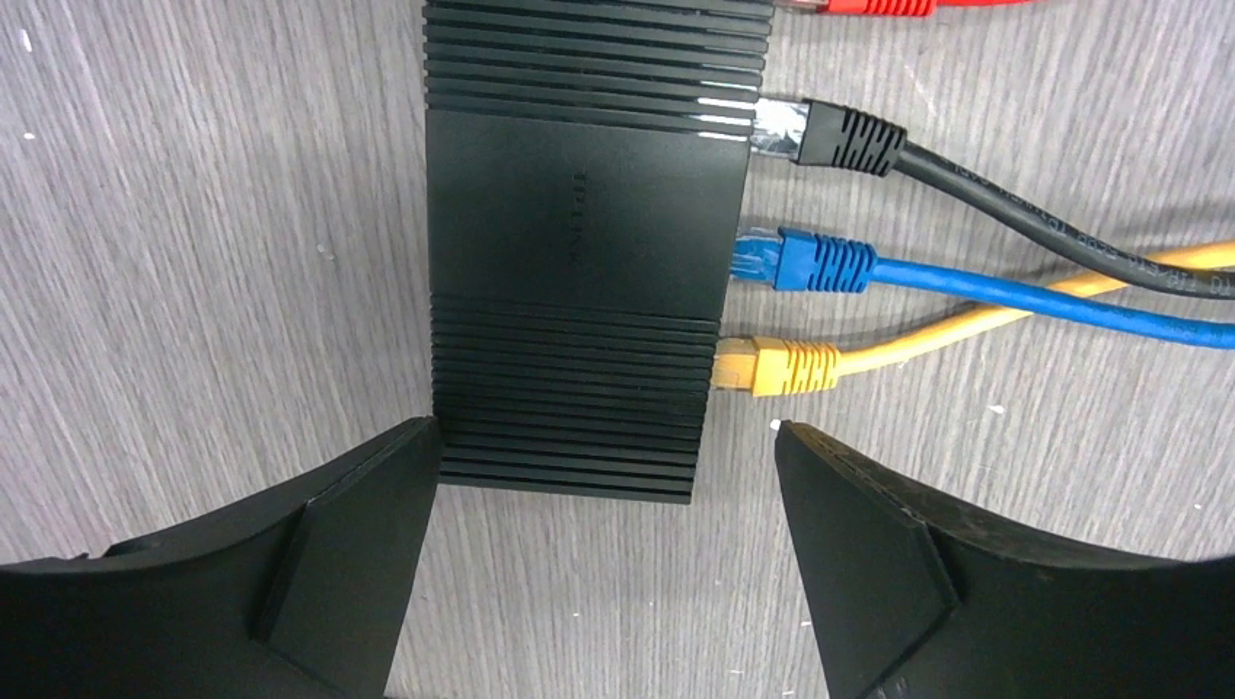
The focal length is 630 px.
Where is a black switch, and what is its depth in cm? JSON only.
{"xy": [581, 248], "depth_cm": 13.2}
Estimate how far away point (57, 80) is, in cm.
14.5
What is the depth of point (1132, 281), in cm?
13.9
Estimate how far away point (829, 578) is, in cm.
11.3
